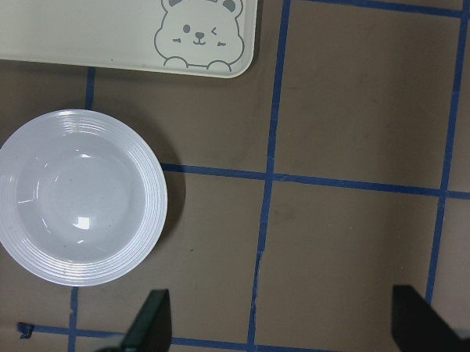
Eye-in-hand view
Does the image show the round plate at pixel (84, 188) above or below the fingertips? Above
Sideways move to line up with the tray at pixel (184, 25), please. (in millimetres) 100 mm left
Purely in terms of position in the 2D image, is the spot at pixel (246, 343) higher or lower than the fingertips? Lower
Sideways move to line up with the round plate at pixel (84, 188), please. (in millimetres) 236 mm left
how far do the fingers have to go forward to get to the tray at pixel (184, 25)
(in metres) 0.337 m
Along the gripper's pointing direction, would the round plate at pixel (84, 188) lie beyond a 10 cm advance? Yes
